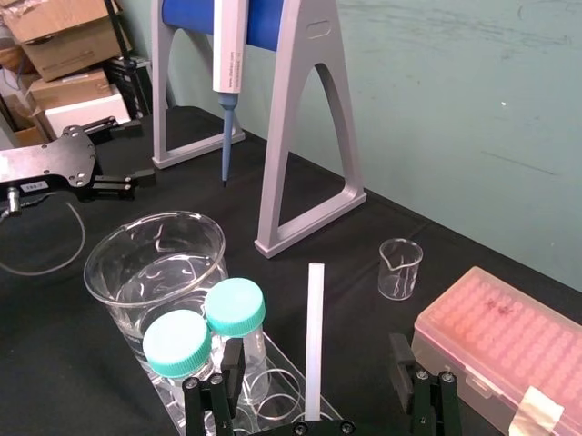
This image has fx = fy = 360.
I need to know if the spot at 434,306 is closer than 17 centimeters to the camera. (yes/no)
no

